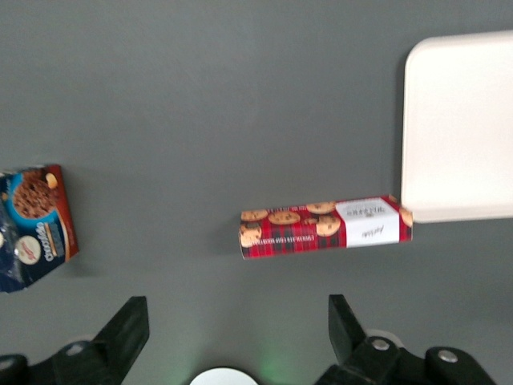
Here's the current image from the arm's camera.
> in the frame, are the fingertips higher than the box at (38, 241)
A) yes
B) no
B) no
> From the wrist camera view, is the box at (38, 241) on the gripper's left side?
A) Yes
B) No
A) Yes
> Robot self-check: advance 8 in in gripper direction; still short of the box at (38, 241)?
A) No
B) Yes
B) Yes
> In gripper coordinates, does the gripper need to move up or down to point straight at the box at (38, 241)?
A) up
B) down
B) down
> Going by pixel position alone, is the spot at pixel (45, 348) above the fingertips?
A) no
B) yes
A) no
